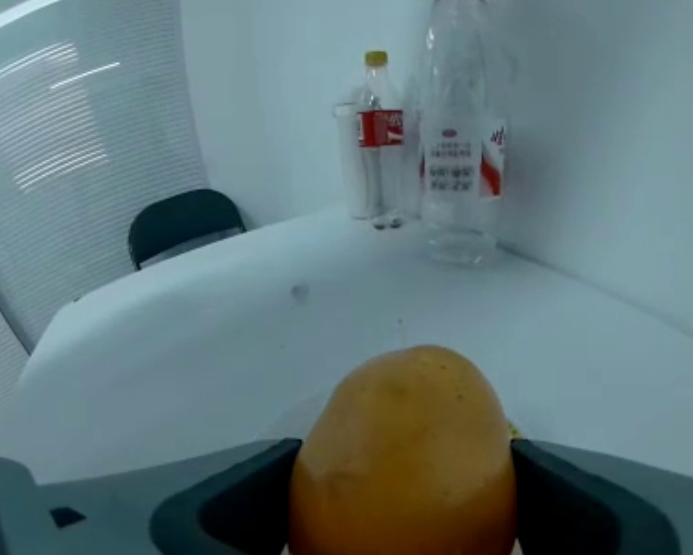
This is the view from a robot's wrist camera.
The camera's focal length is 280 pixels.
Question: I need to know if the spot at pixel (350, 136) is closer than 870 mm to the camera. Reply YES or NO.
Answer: YES

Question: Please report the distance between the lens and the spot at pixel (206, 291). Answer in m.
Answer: 0.339 m

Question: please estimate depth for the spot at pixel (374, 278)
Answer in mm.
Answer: 295 mm

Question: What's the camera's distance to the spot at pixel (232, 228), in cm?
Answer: 118.2 cm

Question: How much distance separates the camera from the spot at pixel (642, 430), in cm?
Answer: 8.7 cm

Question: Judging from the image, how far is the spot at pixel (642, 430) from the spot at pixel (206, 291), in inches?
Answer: 16.8 in

